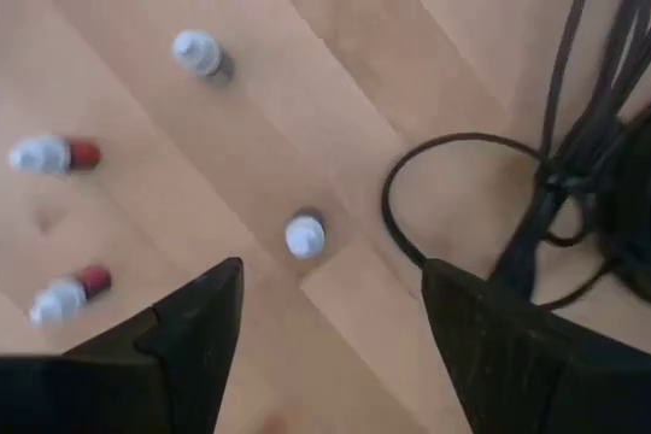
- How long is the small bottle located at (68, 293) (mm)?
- Roughly 47 millimetres.
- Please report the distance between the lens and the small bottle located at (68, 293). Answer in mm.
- Roughly 194 millimetres.
